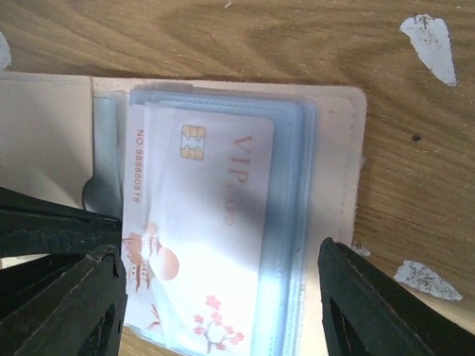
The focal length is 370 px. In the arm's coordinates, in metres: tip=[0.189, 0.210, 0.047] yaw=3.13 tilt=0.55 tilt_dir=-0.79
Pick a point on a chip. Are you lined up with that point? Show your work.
Chip: pixel (193, 143)
Where the gripper would land: (254, 232)
Error right in the picture ~ -0.021 m
Error up in the picture ~ 0.029 m
Picture right, in the arm's axes = (cos(yaw), sin(yaw)) = (cos(3.13), sin(3.13)) = (-1.000, 0.012)
Picture up, in the arm's axes = (-sin(yaw), cos(yaw)) = (-0.012, -1.000)
Move = error right * picture right + error up * picture up = -0.021 * (-1.000, 0.012) + 0.029 * (-0.012, -1.000) = (0.021, -0.029) m
Goal = tip + move = (0.189, 0.210) + (0.021, -0.029) = (0.210, 0.181) m
Distance to move = sqrt(0.021**2 + (-0.029)**2) = 0.036 m
Lined up (within 0.02 m)? 0.036 >= 0.02, so no
